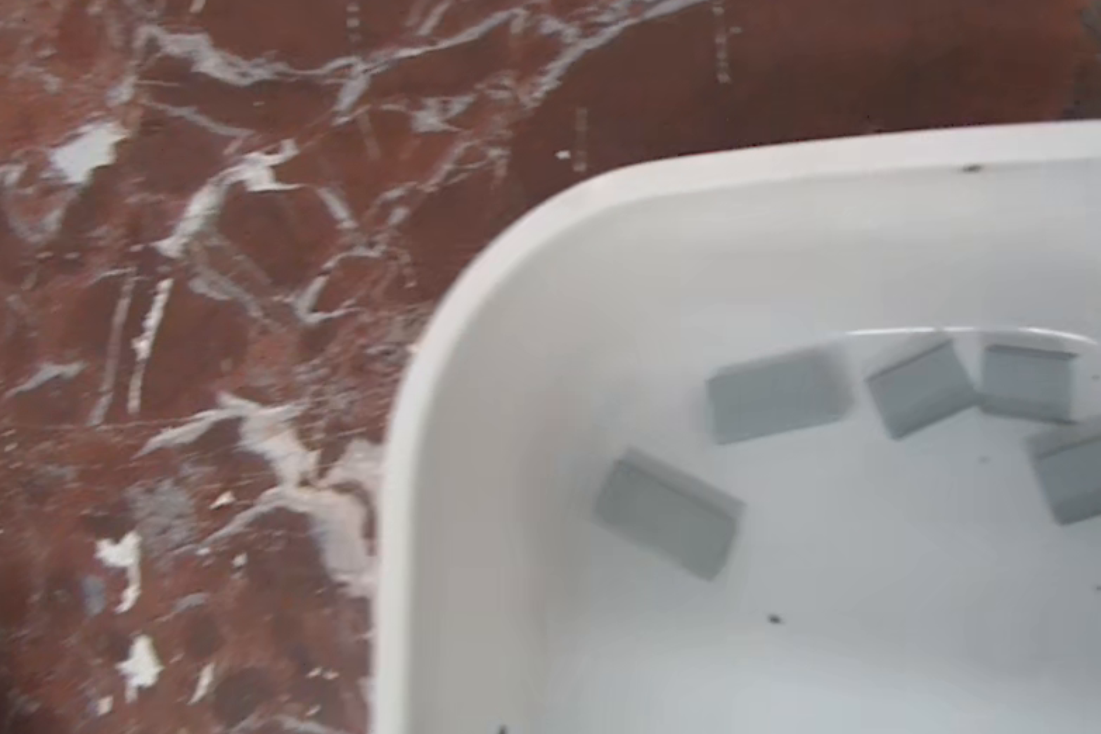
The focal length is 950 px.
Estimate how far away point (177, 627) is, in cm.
21.9
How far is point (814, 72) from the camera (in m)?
0.224
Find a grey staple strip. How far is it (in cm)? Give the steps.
Location: (660, 506)
Edge pixels: (605, 481), (733, 545)
Span in the image = √((733 − 605)² + (545 − 481)²) = 143 px
True span ≈ 2.9 cm
Distance from the camera = focal length × true span ÷ span in the image = 950 × 2.9 ÷ 143 = 19.3 cm
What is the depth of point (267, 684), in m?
0.212
